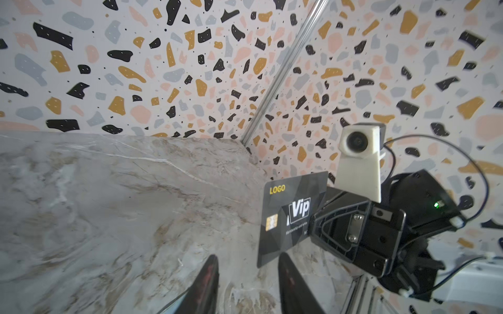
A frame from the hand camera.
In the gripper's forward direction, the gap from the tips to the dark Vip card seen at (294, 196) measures 5 cm.
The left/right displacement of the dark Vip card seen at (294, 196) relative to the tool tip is 4 cm right.
